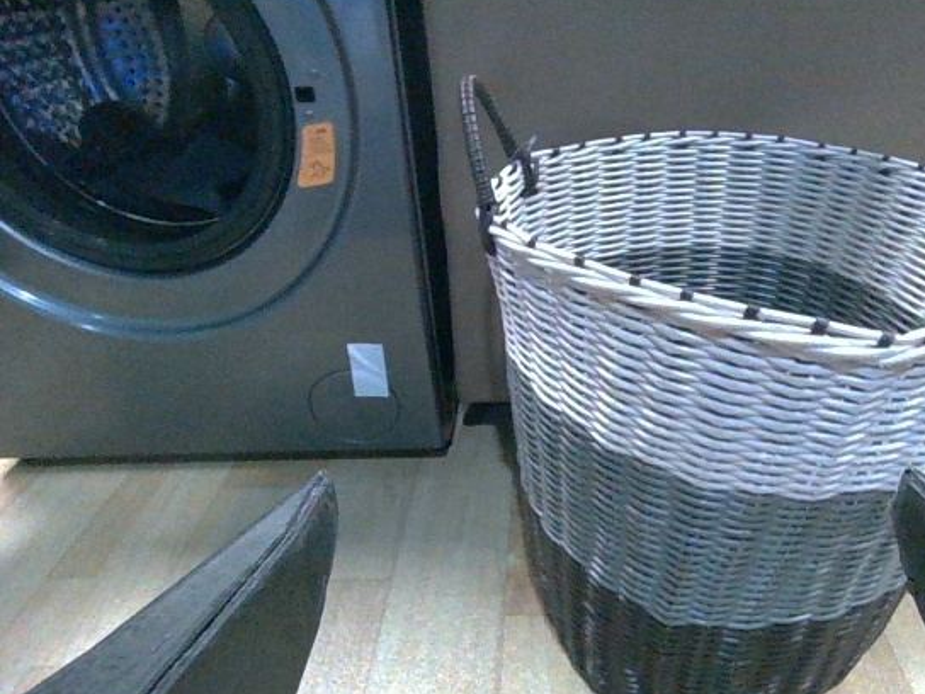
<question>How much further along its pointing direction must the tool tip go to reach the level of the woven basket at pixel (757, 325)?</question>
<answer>The woven basket at pixel (757, 325): 8.7 inches.</answer>
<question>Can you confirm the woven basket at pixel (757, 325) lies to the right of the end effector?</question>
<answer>yes</answer>
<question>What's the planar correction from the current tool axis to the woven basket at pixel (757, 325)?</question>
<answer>Go 3.8 inches to the right and 3.7 inches down.</answer>
